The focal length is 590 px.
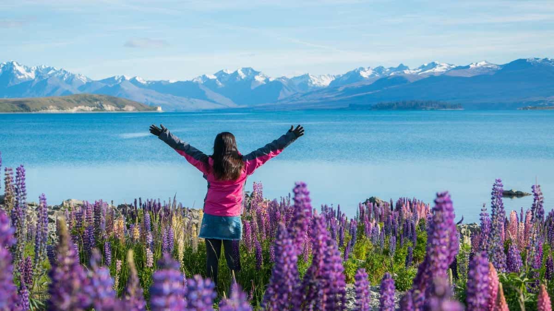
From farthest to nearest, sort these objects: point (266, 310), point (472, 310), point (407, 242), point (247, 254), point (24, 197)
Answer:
1. point (407, 242)
2. point (247, 254)
3. point (24, 197)
4. point (266, 310)
5. point (472, 310)

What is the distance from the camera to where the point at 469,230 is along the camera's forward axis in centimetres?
1587

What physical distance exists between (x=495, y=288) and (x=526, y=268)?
10.3ft

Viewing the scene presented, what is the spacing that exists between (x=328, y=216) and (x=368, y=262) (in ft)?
7.48

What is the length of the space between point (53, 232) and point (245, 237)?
250 inches

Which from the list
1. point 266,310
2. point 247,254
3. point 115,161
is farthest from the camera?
point 115,161

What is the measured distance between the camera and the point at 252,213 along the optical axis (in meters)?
10.9

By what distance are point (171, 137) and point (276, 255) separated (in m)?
5.60

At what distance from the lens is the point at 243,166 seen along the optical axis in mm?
8547

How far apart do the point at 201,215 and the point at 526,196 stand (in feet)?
62.2

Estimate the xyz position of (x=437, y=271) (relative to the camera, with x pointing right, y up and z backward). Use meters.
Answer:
(0.94, -0.68, -3.48)

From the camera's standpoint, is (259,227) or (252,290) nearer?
(252,290)

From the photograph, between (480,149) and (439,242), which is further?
(480,149)

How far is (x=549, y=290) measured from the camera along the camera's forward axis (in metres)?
6.17

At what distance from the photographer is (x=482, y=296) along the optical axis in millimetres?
3320

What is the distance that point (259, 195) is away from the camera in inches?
455

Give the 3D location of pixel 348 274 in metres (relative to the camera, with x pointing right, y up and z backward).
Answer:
(1.06, -1.77, -8.76)

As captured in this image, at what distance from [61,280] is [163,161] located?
4656 cm

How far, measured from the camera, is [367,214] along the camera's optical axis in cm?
1398

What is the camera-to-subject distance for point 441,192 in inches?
139

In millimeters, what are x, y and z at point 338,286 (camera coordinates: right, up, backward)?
(392, -844, -3791)

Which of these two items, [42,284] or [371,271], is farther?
[371,271]

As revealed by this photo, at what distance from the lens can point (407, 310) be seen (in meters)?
3.51
